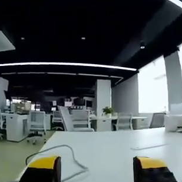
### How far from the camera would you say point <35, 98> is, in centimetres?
About 407.9 centimetres

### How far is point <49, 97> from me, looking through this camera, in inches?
About 217.4 inches

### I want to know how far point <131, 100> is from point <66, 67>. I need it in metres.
About 3.138 metres

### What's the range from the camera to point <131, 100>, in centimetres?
About 532.9 centimetres

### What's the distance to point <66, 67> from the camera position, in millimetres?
About 5063 millimetres

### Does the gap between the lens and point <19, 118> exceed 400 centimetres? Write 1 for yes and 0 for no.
0

